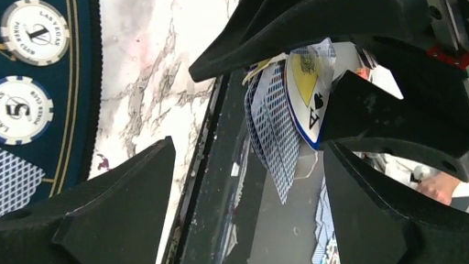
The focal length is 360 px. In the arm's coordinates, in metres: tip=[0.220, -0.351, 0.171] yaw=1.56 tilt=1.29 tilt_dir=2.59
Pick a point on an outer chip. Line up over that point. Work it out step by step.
Outer chip: pixel (16, 106)
Going straight down, the gripper lands at: (45, 143)
Offset right in the picture ~ -0.019 m
Offset up in the picture ~ 0.022 m
Picture right, in the arm's axes = (cos(yaw), sin(yaw)) = (cos(1.56), sin(1.56)) = (0.011, 1.000)
Picture up, in the arm's axes = (-sin(yaw), cos(yaw)) = (-1.000, 0.011)
Move = offset right * picture right + offset up * picture up = -0.019 * (0.011, 1.000) + 0.022 * (-1.000, 0.011) = (-0.022, -0.019) m
New position = tip + move = (0.220, -0.351) + (-0.022, -0.019) = (0.198, -0.370) m
Length of the move = sqrt((-0.022)**2 + (-0.019)**2) = 0.029 m
Lined up to begin with (within 0.02 m)? 0.029 >= 0.02, so no
